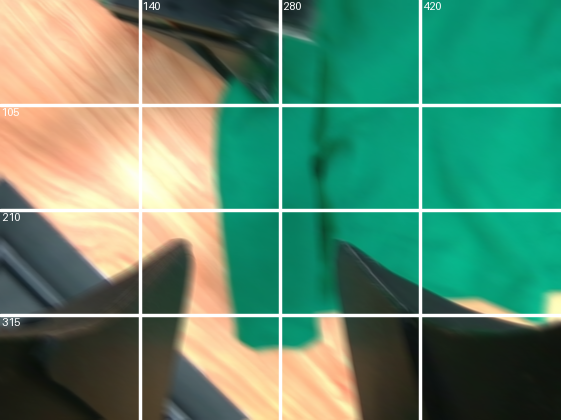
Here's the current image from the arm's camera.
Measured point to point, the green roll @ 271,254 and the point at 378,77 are 0.13 m apart.
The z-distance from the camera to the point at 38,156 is 0.21 m.
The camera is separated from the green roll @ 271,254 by 0.24 m.
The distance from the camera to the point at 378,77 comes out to 0.24 m.
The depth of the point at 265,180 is 0.24 m.
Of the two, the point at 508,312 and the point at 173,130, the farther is the point at 508,312.
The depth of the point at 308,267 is 0.24 m.
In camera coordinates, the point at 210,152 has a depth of 0.23 m.
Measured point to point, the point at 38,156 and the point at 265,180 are 0.14 m apart.
